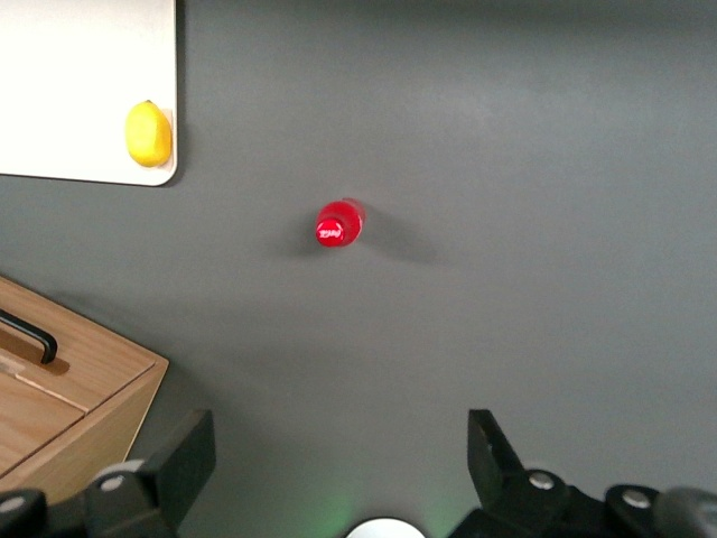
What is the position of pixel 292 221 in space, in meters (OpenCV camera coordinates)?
(-0.099, -0.067, 0.606)

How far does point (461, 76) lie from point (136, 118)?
16.51 inches

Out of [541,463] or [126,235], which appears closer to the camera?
[126,235]

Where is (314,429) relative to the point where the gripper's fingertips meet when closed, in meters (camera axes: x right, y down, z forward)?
(-0.068, 0.197, 0.516)

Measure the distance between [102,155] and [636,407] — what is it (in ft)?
2.820

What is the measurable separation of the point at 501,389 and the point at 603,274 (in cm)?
22.2

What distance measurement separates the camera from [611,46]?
1.793ft

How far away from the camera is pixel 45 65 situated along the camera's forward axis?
0.573 m

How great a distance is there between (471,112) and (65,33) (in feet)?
1.787

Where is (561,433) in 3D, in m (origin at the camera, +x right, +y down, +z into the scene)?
(0.304, 0.252, 0.659)

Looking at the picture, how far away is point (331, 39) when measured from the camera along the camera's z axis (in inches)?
21.88

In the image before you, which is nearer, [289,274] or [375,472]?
[289,274]

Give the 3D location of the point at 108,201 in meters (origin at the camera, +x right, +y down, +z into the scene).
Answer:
(-0.363, -0.097, 0.608)

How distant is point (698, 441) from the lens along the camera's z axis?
2.149 feet

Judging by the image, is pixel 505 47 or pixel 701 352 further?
pixel 701 352

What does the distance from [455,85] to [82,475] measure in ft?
2.232

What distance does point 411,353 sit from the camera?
640 millimetres

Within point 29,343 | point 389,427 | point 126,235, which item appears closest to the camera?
point 29,343

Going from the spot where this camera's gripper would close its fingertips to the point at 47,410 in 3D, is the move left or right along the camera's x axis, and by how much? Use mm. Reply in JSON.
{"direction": "left", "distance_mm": 332}

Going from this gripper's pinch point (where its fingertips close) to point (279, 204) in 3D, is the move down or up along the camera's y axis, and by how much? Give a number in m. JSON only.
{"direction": "up", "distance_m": 0.144}

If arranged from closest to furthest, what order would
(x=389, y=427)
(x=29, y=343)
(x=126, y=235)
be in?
(x=29, y=343) < (x=126, y=235) < (x=389, y=427)

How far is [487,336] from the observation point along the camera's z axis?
24.83 inches

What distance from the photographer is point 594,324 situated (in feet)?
2.041

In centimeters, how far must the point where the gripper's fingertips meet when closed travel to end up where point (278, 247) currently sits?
48.0

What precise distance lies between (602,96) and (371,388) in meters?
0.513

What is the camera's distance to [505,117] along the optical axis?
56.8 centimetres

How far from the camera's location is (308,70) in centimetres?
56.4
